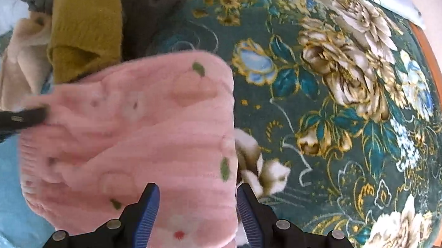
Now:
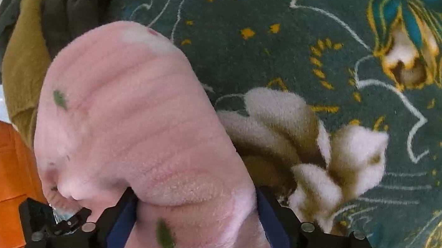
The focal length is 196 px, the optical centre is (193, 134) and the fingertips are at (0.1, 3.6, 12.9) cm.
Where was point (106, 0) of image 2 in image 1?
[164, 16]
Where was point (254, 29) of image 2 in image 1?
[248, 102]
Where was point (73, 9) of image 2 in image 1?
[153, 6]
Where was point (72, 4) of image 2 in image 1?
[152, 2]
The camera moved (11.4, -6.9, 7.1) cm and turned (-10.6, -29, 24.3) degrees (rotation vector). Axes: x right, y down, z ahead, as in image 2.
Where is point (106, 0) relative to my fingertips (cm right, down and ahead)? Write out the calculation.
In image 1: (164, 16)
Lens distortion: too large to triangulate
Depth ≈ 20.3 cm
Right of the camera ≈ -12.0 cm
Down from the camera ≈ -18.6 cm
From the fingertips = (right, down, depth) - fingertips = (-12.0, -18.6, 20.3) - (0.1, 3.6, 12.9) = (-12.1, -22.2, 7.4) cm
Between the fingers? no
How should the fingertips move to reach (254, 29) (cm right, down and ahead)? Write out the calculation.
In image 1: (248, 102)
Lens distortion: large, but it mostly cancels out here
Without the rotation = (248, 102) rotated by (10.6, 29, -24.3) degrees = (354, -9)
Disparity in x = 354 - 254 = 100 px
Pixels from centre = 354 - 193 = 161 px
Depth = (focal length * move right - pixels from centre * move ahead) / disparity = (196 * 11.4 - 161 * 7.1) / 100 = (2234.4 - 1143.1) / 100 = 1091.3 / 100 = 10.9 cm
Right of the camera ≈ 4.0 cm
Down from the camera ≈ -6.8 cm
From the fingertips = (right, down, depth) - fingertips = (4.0, -6.8, 10.9) - (0.1, 3.6, 12.9) = (3.9, -10.4, -2.0) cm
Between the fingers? no
